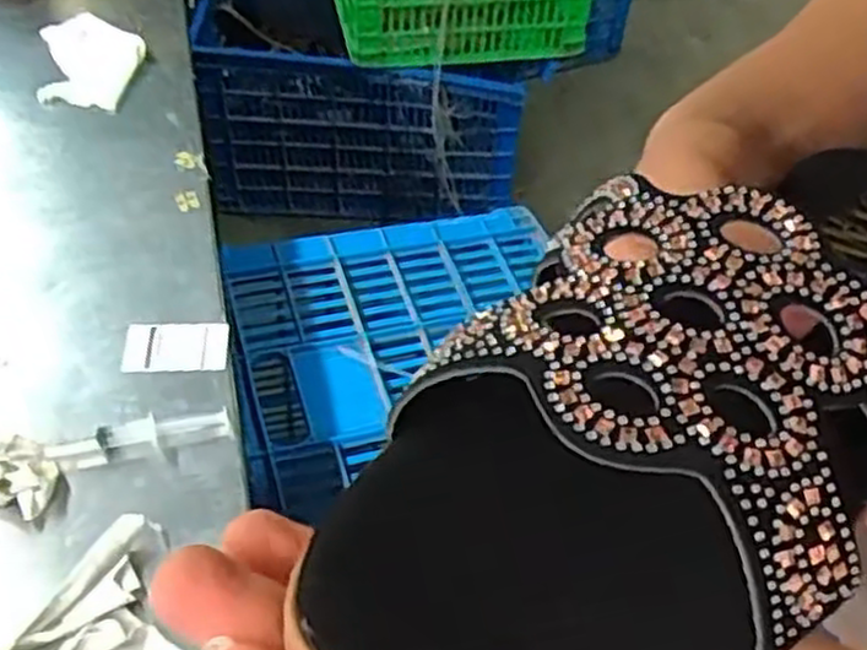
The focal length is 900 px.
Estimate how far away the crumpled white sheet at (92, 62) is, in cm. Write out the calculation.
Opposite edges: (42, 40), (144, 41)
True size ≈ 11.2 cm
Size in the image = √((144 − 42)² + (41 − 40)²) = 102 px
Distance = focal length × true size ÷ size in the image = 900 × 11.2 ÷ 102 = 98.8 cm
